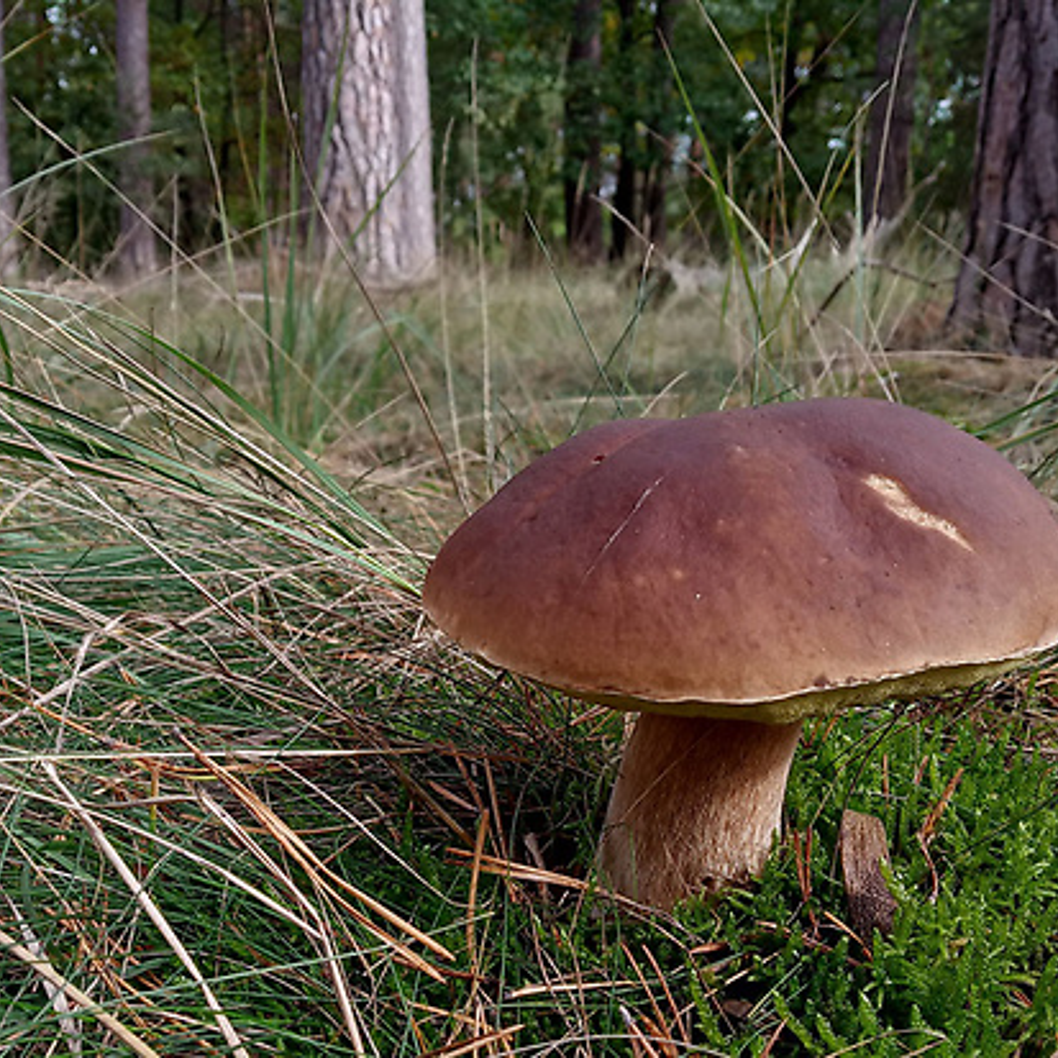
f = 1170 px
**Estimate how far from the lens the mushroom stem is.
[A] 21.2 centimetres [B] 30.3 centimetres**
[B]

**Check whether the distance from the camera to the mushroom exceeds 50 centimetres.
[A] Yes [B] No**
[B]

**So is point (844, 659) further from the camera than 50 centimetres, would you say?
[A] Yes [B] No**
[B]

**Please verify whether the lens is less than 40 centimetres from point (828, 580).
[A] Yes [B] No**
[A]

